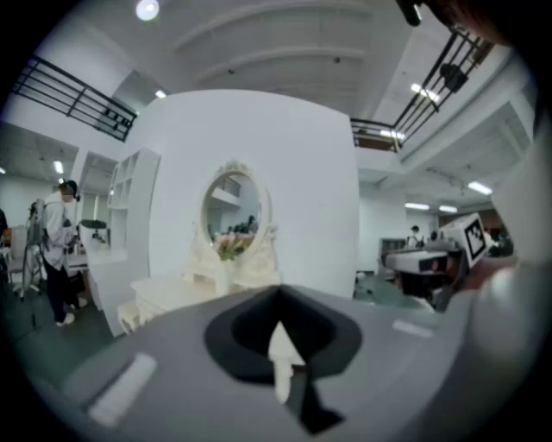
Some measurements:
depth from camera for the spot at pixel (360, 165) 2.186 meters
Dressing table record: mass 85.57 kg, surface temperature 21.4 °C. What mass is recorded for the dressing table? The recorded mass of the dressing table is 85.57 kg.
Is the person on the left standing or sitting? The person on the left is standing.
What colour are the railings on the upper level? Black
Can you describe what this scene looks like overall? This is a wide fisheye view of a large indoor space with pale walls, bright ceiling lights and dark railings on an upper level. An ornate dressing table with an oval mirror stands against a wall in the middle, and a person stands on the left. Part of a grey and black gripper fills the bottom of the view.
